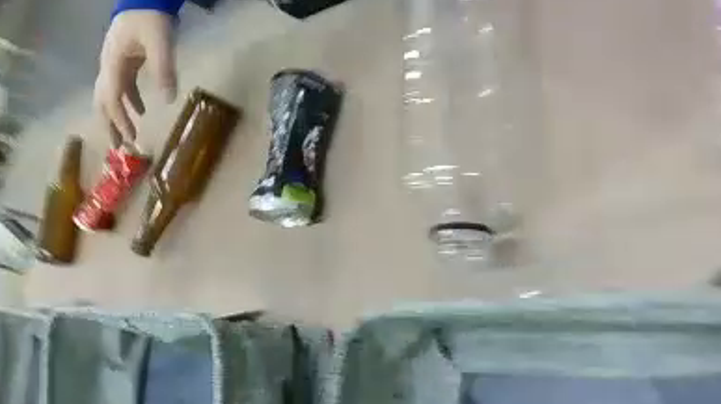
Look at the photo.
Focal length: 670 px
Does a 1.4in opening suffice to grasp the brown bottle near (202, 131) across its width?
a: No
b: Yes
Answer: a
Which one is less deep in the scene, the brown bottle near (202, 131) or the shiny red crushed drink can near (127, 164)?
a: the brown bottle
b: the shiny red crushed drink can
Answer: a
